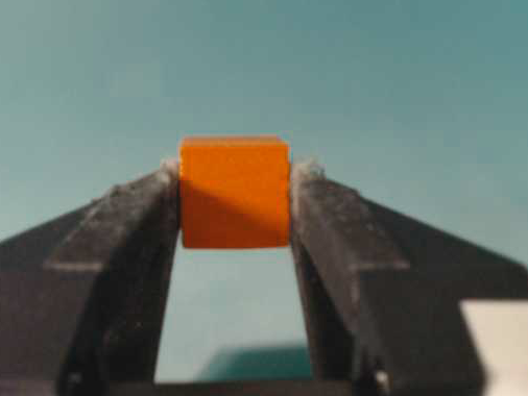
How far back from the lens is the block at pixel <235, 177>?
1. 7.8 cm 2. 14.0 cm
2.
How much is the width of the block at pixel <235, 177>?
2.2 cm.
